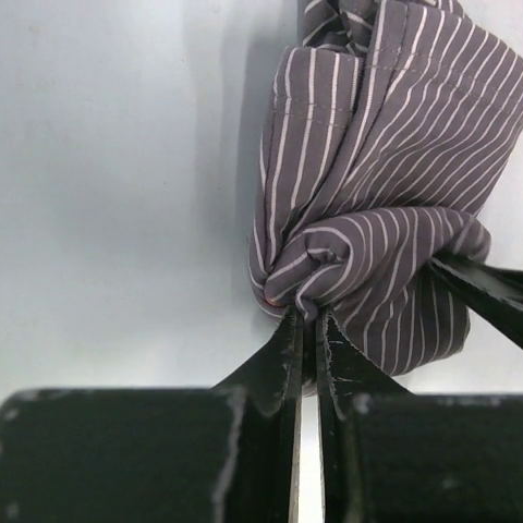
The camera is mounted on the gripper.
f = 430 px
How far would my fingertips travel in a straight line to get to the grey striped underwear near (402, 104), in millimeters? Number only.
76
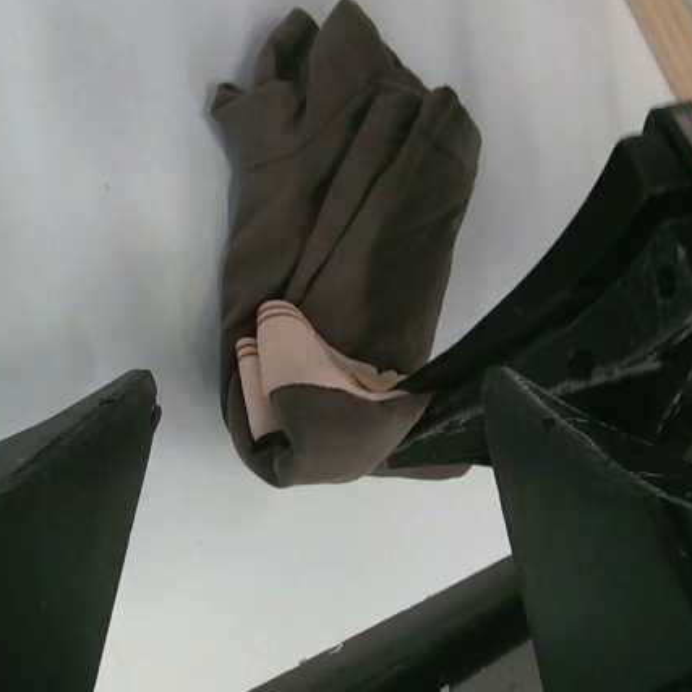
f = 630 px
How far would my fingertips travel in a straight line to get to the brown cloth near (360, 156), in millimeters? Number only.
110
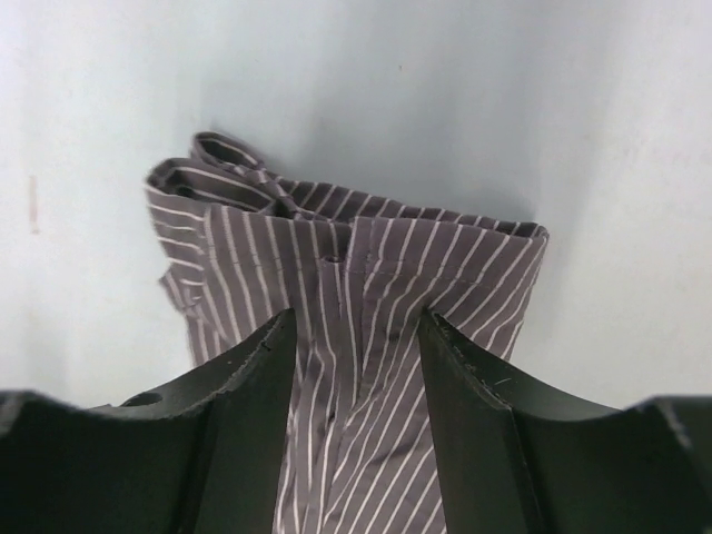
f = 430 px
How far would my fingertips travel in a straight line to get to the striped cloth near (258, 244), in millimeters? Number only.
40
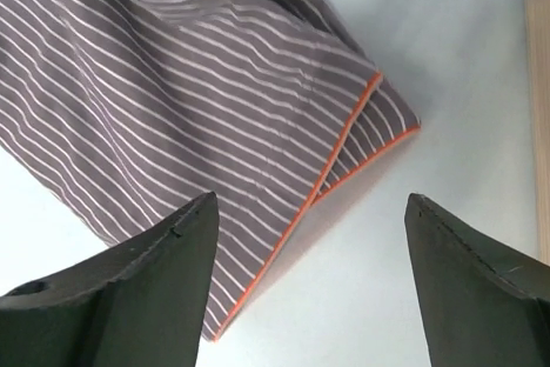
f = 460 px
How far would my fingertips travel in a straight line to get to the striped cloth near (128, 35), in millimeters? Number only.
124
